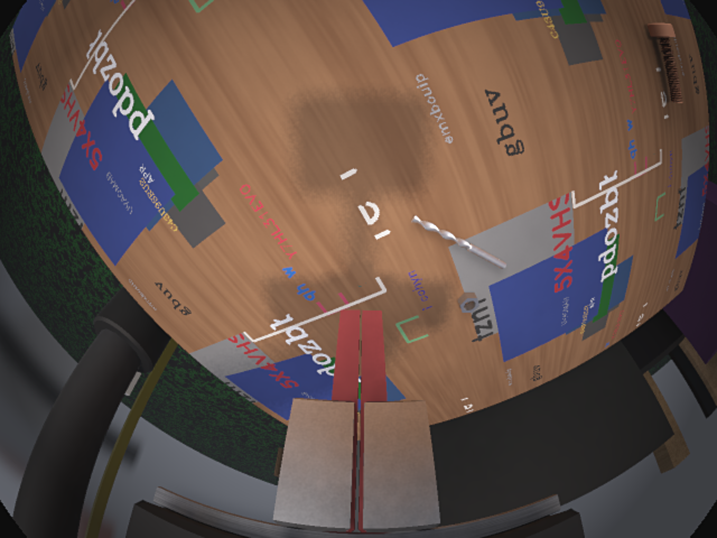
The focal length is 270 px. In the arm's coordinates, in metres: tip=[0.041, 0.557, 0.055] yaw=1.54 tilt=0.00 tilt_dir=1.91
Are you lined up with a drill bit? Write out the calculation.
Drill bit: at (461, 242)
Spot straight below the gripper: (361, 256)
Offset right in the picture ≈ 0.057 m
Offset up in the picture ≈ 0.013 m
Picture right, in the arm's axes = (cos(yaw), sin(yaw)) = (cos(1.54), sin(1.54)) = (0.031, 1.000)
Picture up, in the arm's axes = (-sin(yaw), cos(yaw)) = (-1.000, 0.031)
Move = offset right × picture right + offset up × picture up = 0.057 × (0.031, 1.000) + 0.013 × (-1.000, 0.031) = (-0.011, 0.057) m
Goal = tip + move = (0.041, 0.557) + (-0.011, 0.057) = (0.030, 0.614) m
Distance to move = √((-0.011)² + 0.057²) = 0.058 m
Lined up (within 0.02 m)? 0.058 ≥ 0.02, so no
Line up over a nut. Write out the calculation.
Nut: at (468, 305)
Spot straight below the gripper: (361, 256)
Offset right in the picture ≈ 0.075 m
Offset up in the picture ≈ -0.037 m
Picture right, in the arm's axes = (cos(yaw), sin(yaw)) = (cos(1.54), sin(1.54)) = (0.031, 1.000)
Picture up, in the arm's axes = (-sin(yaw), cos(yaw)) = (-1.000, 0.031)
Move = offset right × picture right + offset up × picture up = 0.075 × (0.031, 1.000) + (-0.037) × (-1.000, 0.031) = (0.039, 0.074) m
Goal = tip + move = (0.041, 0.557) + (0.039, 0.074) = (0.080, 0.631) m
Distance to move = √(0.039² + 0.074²) = 0.084 m
Lined up before moving (within 0.02 m)? 0.084 ≥ 0.02, so no
